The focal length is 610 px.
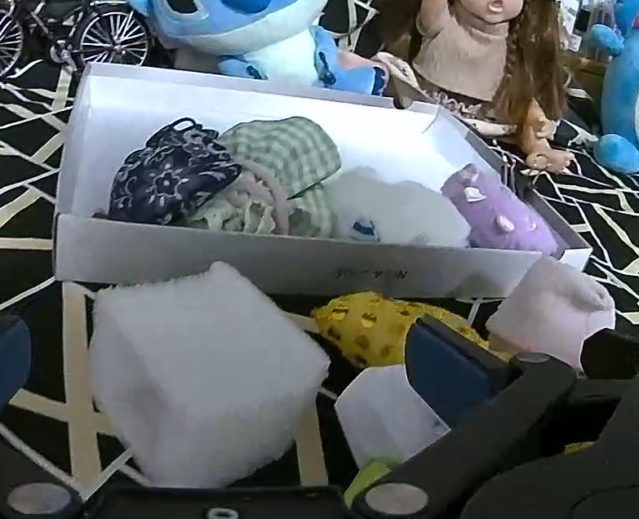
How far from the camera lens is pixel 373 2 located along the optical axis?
567 millimetres

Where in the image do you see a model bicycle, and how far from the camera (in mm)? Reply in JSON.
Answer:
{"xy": [46, 28], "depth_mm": 442}

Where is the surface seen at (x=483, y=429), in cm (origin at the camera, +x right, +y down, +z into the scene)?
(2.3, 2.4, 8.0)

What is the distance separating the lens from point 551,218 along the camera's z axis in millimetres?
379

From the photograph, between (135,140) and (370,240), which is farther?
(135,140)

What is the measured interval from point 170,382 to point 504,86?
1.591 ft

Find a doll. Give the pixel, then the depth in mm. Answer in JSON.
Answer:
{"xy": [479, 28], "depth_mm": 530}

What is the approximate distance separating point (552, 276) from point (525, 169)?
0.974 feet

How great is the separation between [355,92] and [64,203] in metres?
0.288

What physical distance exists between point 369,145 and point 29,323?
1.018 ft

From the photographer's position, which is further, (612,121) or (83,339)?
(612,121)

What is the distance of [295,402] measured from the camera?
18.8cm

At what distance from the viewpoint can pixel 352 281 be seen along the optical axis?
0.973ft

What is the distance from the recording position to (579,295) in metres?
0.265

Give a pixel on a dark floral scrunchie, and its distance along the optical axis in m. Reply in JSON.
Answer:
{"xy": [173, 175], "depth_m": 0.265}

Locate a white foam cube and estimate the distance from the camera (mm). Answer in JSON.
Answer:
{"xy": [206, 379], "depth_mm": 176}

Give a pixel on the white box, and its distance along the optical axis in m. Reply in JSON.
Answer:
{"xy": [291, 265], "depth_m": 0.281}

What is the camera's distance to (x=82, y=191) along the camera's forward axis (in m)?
0.320

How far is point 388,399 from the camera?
18.3 centimetres

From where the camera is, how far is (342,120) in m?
0.480

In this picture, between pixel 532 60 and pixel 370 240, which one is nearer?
pixel 370 240

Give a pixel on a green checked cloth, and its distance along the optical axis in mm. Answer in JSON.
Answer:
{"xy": [291, 151], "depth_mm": 308}

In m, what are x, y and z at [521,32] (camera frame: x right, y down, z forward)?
(0.199, -0.208, 0.533)
